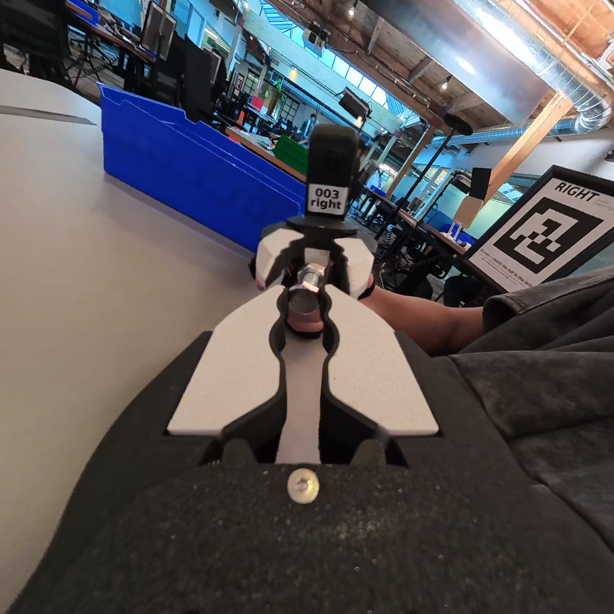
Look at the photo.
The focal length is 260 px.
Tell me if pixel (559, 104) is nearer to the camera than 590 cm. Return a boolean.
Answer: true
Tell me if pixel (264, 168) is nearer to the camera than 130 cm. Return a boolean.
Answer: true
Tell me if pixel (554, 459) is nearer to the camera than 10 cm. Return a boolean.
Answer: false
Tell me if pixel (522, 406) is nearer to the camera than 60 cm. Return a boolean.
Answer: true
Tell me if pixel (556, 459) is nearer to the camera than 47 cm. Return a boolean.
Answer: true
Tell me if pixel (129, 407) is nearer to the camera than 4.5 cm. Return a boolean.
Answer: false
